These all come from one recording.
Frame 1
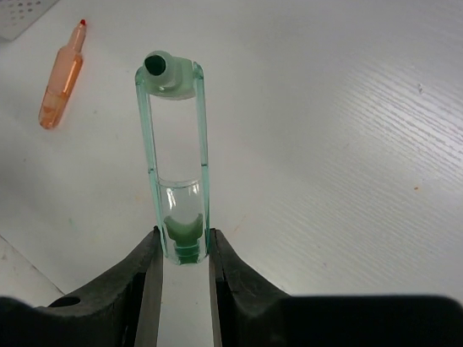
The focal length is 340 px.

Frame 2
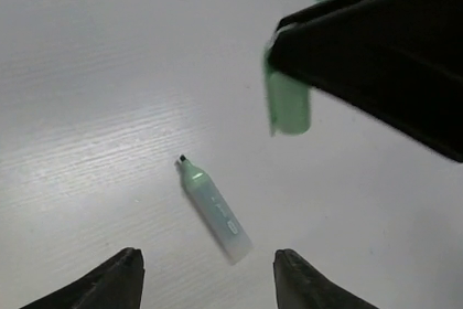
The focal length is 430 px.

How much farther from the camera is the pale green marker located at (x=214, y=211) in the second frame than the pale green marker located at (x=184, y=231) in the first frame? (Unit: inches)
9.0in
